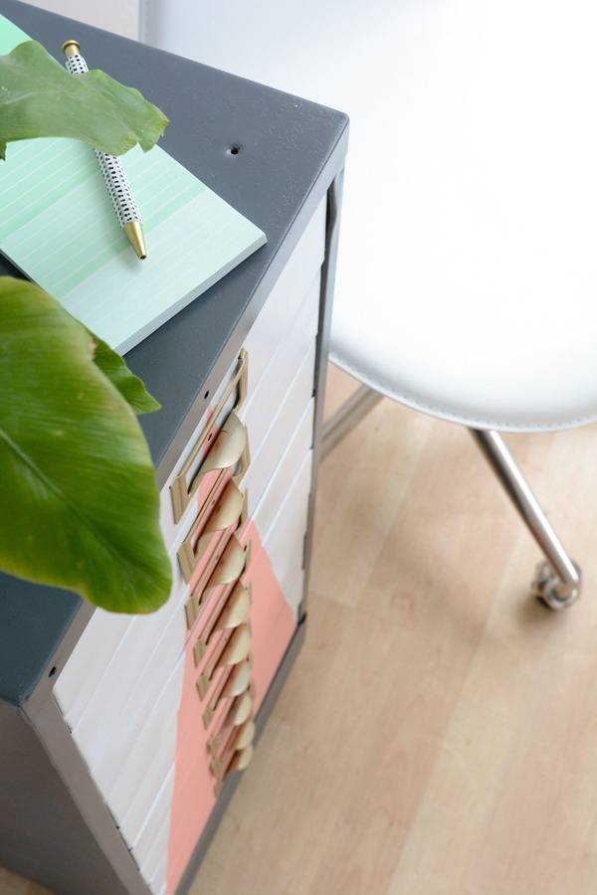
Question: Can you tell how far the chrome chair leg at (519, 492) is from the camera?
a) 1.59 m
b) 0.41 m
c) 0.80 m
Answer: a

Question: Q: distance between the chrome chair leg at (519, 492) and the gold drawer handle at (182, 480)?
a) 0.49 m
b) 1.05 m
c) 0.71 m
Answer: c

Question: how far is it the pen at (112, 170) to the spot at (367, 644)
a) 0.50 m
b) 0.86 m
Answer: b

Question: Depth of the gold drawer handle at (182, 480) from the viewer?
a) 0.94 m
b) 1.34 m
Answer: a

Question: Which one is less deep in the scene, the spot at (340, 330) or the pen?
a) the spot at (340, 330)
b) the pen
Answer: b

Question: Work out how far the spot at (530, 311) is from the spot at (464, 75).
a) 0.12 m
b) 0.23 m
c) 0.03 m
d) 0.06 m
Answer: b

